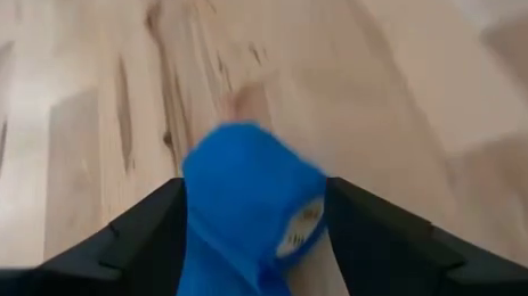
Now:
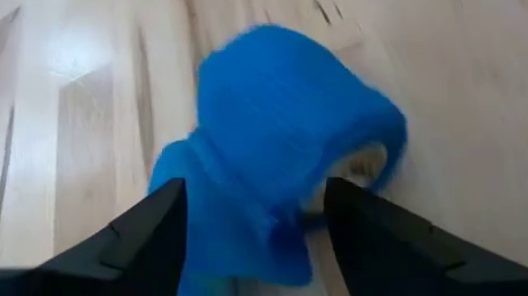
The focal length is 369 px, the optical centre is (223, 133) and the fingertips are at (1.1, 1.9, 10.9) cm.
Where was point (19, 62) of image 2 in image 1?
[12, 85]
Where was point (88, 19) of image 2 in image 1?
[76, 53]
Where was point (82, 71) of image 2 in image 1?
[71, 93]
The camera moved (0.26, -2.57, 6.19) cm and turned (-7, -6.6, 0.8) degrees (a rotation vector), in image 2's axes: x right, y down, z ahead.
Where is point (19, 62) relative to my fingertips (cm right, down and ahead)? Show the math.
Match in image 1: (12, 85)
Lens distortion: small
Corrected for the turn = (12, 85) rotated by (7, 6.6, -0.8) degrees = (60, 45)
Shift in x = 60 - 19 = 41 px
Pixels from centre = 60 - 223 = -163 px
Depth = (focal length * move right - pixels from centre * move ahead) / shift = (369 * 0.26 - (-163) * 6.19) / 41 = (95.94 - (-1008.97)) / 41 = 1104.91 / 41 = 26.9 cm
Right of the camera = (x - centre x) * depth / focal length = (19 - 223) * 26.9 / 369 = -14.9 cm
Down from the camera = (y - centre y) * depth / focal length = (62 - 133) * 26.9 / 369 = -5.2 cm
From the fingertips = (right, down, depth) - fingertips = (-14.9, -5.2, 26.9) - (1.1, 1.9, 10.9) = (-16.0, -7.1, 16.0) cm
If I closed now, would that point be between the fingertips? no
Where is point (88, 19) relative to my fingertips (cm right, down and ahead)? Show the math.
Match in image 1: (76, 53)
Lens distortion: small
Corrected for the turn = (76, 53) rotated by (7, 6.6, -0.8) degrees = (118, 10)
Shift in x = 118 - 88 = 30 px
Pixels from centre = 118 - 223 = -105 px
Depth = (focal length * move right - pixels from centre * move ahead) / shift = (369 * 0.26 - (-105) * 6.19) / 30 = (95.94 - (-649.95)) / 30 = 745.89 / 30 = 24.9 cm
Right of the camera = (x - centre x) * depth / focal length = (88 - 223) * 24.9 / 369 = -9.1 cm
Down from the camera = (y - centre y) * depth / focal length = (19 - 133) * 24.9 / 369 = -7.7 cm
From the fingertips = (right, down, depth) - fingertips = (-9.1, -7.7, 24.9) - (1.1, 1.9, 10.9) = (-10.2, -9.6, 14.0) cm
If I closed now, would that point be between the fingertips? no
